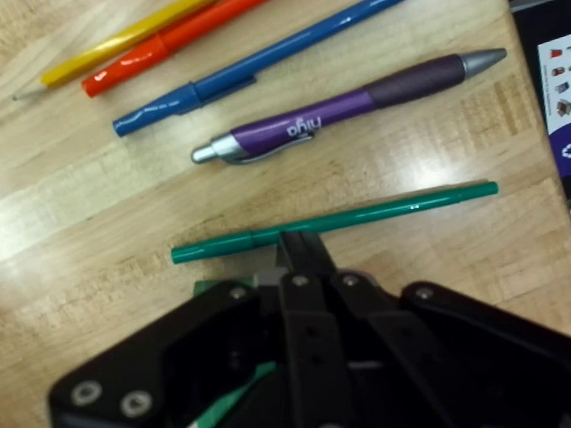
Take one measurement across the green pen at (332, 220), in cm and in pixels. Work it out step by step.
Real span ≈ 15.5 cm
Edges: (171, 257), (496, 183)
Span in pixels = √((496 - 171)² + (257 - 183)²) = 333 px
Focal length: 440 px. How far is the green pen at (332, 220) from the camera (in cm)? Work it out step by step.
Distance from the camera = focal length × real span / span in pixels = 440 × 15.5 / 333 = 20.5 cm
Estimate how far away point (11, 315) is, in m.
0.227
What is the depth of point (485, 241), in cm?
21.5
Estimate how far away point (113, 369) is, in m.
0.090
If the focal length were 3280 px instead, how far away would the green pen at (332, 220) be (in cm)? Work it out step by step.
Distance from the camera = focal length × real span / span in pixels = 3280 × 15.5 / 333 = 152.7 cm
